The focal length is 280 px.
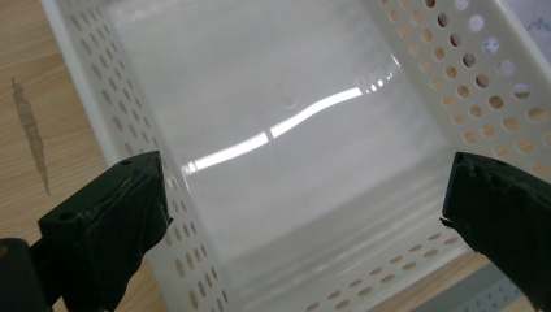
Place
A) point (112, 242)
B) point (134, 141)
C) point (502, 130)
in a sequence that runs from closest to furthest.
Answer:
1. point (112, 242)
2. point (134, 141)
3. point (502, 130)

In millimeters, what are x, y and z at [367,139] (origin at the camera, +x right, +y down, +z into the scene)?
(69, -12, 213)

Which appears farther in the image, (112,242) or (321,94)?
(321,94)

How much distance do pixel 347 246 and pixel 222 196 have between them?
0.094 metres

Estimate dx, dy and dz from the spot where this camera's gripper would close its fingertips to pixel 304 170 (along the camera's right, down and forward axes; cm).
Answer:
(1.1, 0.9, 9.4)

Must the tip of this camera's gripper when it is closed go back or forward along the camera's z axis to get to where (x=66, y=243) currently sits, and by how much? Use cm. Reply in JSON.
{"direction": "back", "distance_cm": 5.7}

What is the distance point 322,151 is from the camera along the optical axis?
0.209m

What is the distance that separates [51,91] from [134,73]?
0.062m

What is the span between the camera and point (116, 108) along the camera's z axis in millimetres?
144

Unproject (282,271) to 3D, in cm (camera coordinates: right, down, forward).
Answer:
(0.5, 7.8, 19.2)

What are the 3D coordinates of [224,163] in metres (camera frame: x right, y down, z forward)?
(-0.037, 0.005, 0.203)

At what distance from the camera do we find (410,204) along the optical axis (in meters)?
0.206

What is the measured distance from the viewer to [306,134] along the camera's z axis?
0.211 meters

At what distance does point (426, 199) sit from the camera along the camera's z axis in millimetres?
208

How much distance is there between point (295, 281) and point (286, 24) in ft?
0.639

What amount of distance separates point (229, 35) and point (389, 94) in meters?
0.134

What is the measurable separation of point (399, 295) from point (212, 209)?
0.472ft

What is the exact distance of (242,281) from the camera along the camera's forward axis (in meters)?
0.190

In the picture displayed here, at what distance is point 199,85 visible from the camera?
0.697ft

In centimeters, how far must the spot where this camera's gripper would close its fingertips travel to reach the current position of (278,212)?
9.6

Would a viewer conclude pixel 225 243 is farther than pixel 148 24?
No

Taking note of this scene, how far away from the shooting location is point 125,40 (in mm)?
215

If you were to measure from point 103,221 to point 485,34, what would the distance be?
203 mm

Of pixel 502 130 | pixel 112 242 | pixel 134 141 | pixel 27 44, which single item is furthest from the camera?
pixel 27 44

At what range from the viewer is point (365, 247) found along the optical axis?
19.9cm

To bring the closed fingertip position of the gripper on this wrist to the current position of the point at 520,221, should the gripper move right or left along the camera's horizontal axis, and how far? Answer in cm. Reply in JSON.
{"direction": "right", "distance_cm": 4.8}

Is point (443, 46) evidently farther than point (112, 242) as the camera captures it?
Yes
